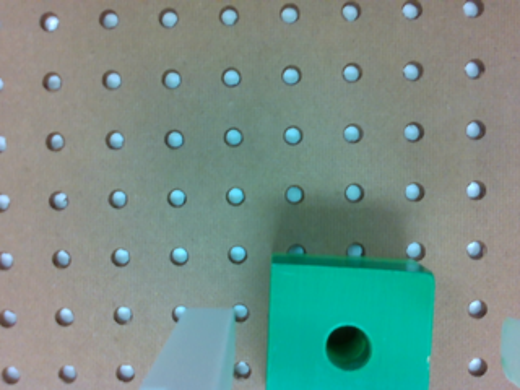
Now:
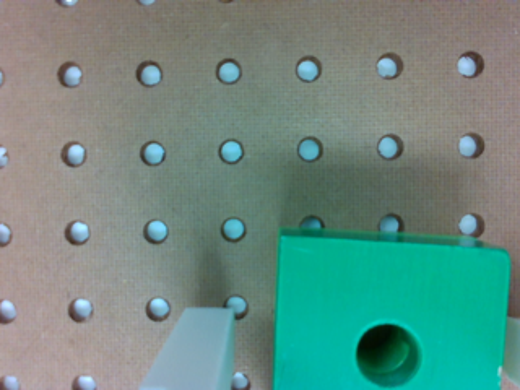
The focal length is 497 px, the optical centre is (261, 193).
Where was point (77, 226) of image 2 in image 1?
[120, 252]
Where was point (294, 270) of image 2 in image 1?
[282, 288]
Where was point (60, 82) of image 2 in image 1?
[107, 144]
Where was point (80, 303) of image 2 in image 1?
[122, 310]
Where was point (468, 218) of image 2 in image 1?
[414, 245]
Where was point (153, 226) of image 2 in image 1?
[177, 252]
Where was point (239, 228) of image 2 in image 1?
[242, 253]
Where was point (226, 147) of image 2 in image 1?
[232, 192]
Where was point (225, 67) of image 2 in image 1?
[230, 133]
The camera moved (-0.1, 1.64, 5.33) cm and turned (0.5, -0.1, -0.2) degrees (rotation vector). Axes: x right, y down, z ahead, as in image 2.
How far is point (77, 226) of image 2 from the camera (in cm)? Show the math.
Match in image 1: (120, 252)
Lens distortion: small
With the camera's turn undone = (120, 252) rotated by (-0.5, 0.1, 0.2) degrees = (121, 256)
Parallax in x = 121 - 77 = 44 px
Pixels from centre = 121 - 261 = -140 px
Depth = (focal length × move right - pixels from centre × move ahead) / parallax = (497 × (-0.1) - (-140) × 5.33) / 44 = (-49.7 - (-746.2)) / 44 = 696.5 / 44 = 15.8 cm
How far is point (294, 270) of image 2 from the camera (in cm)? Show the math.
Match in image 1: (282, 288)
Lens distortion: small
With the camera's turn undone = (282, 288) rotated by (-0.5, 0.1, 0.2) degrees = (283, 293)
Parallax in y = 293 - 270 = 23 px
Pixels from centre = 293 - 193 = 100 px
Depth = (focal length × move down - pixels from centre × move ahead) / parallax = (497 × 1.64 - 100 × 5.33) / 23 = (815.08 - 533) / 23 = 282.08 / 23 = 12.3 cm
